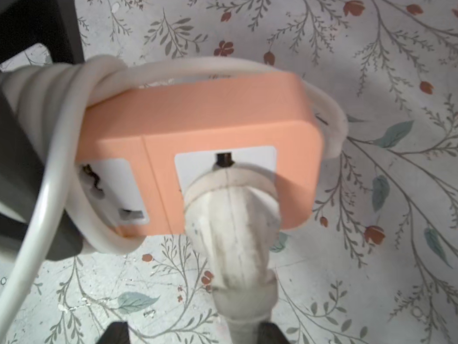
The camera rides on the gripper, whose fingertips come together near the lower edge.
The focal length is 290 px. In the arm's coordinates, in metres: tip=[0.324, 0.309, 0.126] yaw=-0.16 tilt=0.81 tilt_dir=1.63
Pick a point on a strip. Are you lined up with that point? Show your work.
Strip: pixel (207, 117)
Spot straight below the gripper: (230, 309)
Error right in the image ~ 0.009 m (as if seen from straight overhead; perspective puts the point's pixel left of the landing spot)
Error up in the image ~ 0.062 m
Image right, in the arm's axes = (cos(yaw), sin(yaw)) = (cos(-0.16), sin(-0.16)) = (0.987, -0.159)
Image up, in the arm's axes = (-sin(yaw), cos(yaw)) = (0.159, 0.987)
Move = error right * image right + error up * image up = 0.009 * (0.987, -0.159) + 0.062 * (0.159, 0.987) = (0.019, 0.060) m
Goal = tip + move = (0.324, 0.309) + (0.019, 0.060) = (0.343, 0.369) m
Distance to move = sqrt(0.019**2 + 0.060**2) = 0.063 m
Lined up (within 0.02 m)? 0.063 >= 0.02, so no
